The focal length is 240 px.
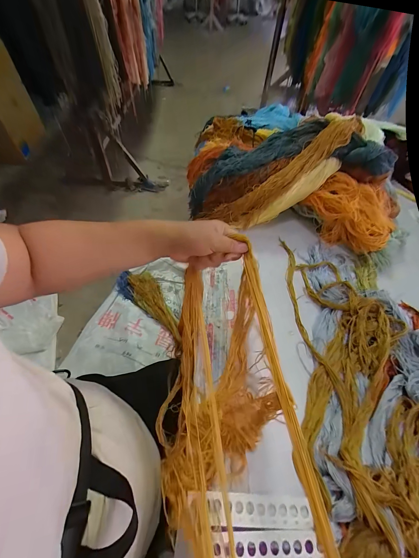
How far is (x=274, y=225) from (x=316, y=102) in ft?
4.41

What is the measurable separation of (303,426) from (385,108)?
1.70 metres

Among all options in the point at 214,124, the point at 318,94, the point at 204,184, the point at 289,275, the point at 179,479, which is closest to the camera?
the point at 179,479

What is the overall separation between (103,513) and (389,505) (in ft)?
1.04

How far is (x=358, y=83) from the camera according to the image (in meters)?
1.20

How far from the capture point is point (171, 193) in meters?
1.60

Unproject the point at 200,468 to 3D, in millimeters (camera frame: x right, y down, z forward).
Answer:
(-11, 240, 298)

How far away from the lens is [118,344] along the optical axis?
3.195 feet

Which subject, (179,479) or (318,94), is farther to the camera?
(318,94)

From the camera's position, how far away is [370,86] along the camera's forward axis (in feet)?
3.92

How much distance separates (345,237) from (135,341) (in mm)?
838

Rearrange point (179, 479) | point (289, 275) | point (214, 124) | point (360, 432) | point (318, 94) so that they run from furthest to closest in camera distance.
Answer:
point (318, 94) → point (214, 124) → point (289, 275) → point (360, 432) → point (179, 479)

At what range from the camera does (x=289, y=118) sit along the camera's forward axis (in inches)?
29.74

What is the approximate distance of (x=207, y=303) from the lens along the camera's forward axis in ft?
1.47

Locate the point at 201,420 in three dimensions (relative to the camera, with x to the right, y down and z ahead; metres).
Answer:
(-0.011, 0.199, 0.331)

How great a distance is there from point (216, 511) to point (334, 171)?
0.63 metres

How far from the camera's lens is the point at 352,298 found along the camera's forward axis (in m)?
0.43

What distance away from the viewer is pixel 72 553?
0.731ft

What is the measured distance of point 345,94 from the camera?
1272mm

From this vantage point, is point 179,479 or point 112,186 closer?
point 179,479

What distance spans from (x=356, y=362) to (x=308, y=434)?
0.445 feet

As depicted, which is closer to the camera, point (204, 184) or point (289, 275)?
point (289, 275)

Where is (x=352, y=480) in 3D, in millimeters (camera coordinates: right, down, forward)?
(171, 241, 282)
